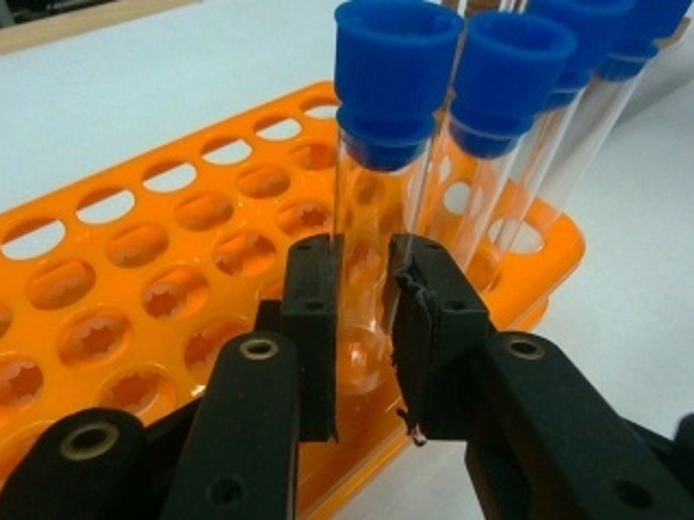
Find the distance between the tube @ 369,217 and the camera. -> 70 millimeters.
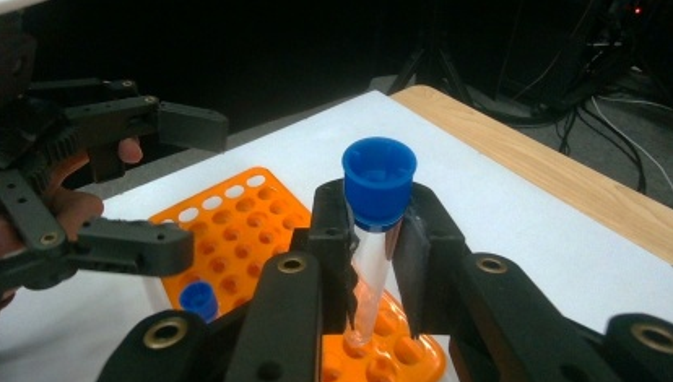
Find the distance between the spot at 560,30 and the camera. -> 1222 millimeters.
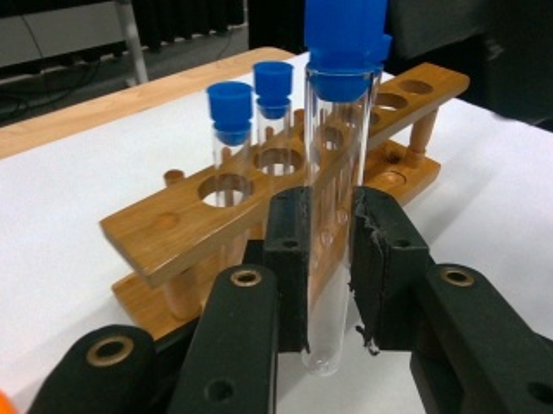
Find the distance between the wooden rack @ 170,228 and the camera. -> 138 millimeters.
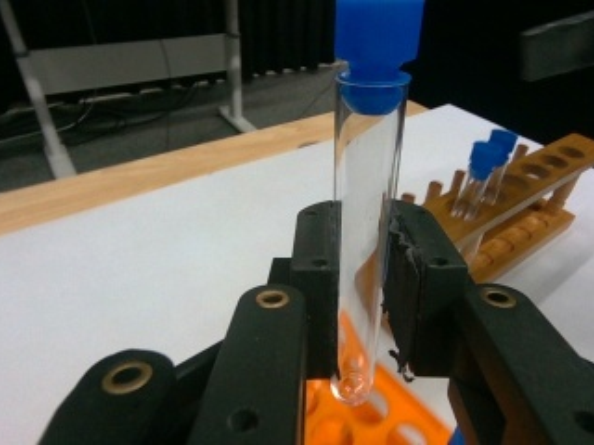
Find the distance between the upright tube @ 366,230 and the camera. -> 76 millimeters.
